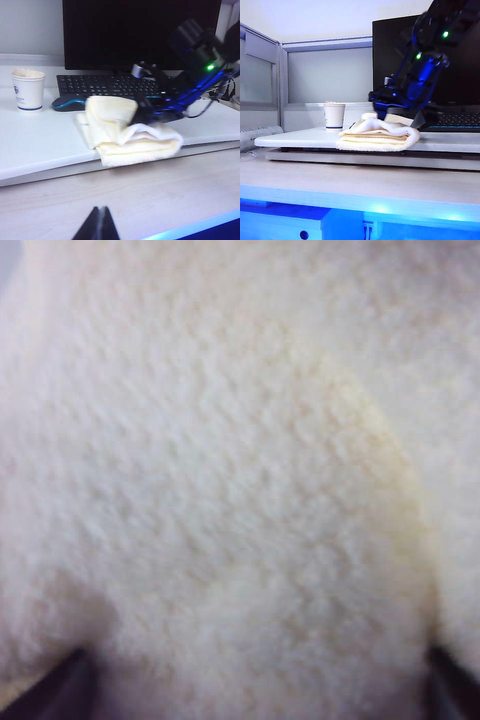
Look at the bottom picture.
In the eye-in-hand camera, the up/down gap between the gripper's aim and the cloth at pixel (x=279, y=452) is 0.035 metres up.
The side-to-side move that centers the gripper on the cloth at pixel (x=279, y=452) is 0.003 metres to the right.
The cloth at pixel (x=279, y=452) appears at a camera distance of 0.096 metres.
